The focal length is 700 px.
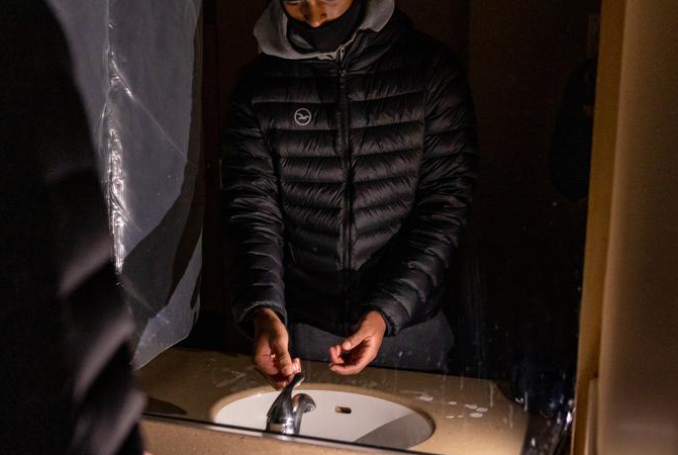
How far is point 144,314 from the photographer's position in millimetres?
1014

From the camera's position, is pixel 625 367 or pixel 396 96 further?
pixel 396 96

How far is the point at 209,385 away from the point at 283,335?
16cm

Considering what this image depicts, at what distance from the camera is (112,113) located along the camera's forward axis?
98cm

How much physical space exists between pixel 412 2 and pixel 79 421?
66 cm

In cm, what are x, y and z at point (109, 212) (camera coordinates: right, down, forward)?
(-32, -2, 97)

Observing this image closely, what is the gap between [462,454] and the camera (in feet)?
3.16

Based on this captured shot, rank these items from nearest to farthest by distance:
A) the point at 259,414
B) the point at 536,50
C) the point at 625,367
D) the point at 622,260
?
1. the point at 625,367
2. the point at 622,260
3. the point at 536,50
4. the point at 259,414

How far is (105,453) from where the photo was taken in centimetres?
35

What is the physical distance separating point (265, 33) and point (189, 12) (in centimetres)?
11

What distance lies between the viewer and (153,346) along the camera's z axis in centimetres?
103

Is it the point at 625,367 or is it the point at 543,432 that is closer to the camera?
the point at 625,367

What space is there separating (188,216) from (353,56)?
0.31 m

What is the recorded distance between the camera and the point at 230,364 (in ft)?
3.31

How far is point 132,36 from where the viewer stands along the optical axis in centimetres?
97

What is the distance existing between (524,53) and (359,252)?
0.31 meters

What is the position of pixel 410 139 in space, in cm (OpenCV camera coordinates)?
(9, -11, 88)

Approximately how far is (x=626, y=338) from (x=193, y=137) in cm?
62

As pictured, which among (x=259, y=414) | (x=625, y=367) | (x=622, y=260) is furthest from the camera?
(x=259, y=414)

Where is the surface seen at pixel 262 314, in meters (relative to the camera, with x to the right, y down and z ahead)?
(-0.11, 0.12, 0.96)

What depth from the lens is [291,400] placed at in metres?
0.99

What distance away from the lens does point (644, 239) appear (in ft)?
1.54
